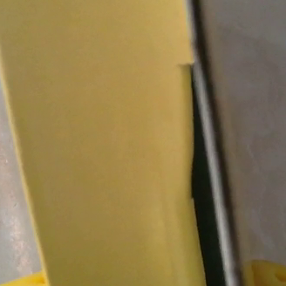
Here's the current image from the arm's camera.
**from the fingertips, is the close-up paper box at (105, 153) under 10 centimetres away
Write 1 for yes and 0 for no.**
1

